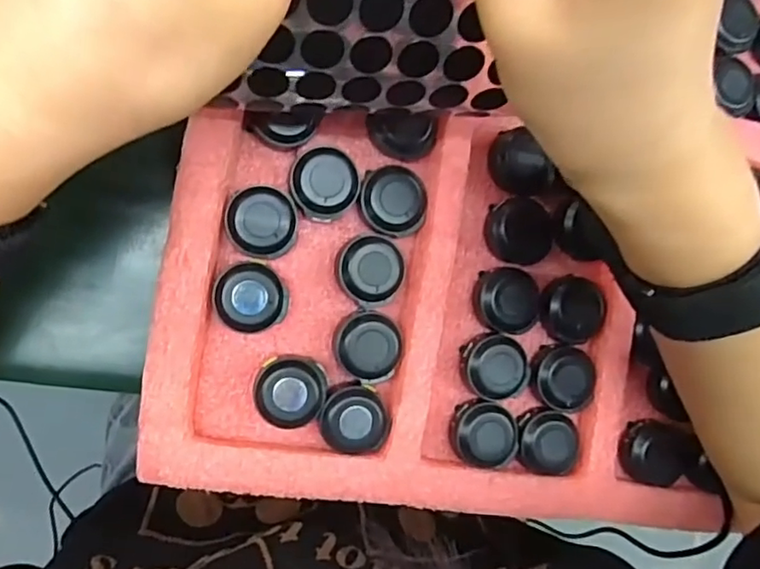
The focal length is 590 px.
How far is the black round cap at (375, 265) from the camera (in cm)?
25.5
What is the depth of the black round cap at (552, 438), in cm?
27.0
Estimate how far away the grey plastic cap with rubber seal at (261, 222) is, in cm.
24.5
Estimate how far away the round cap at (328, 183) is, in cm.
25.0
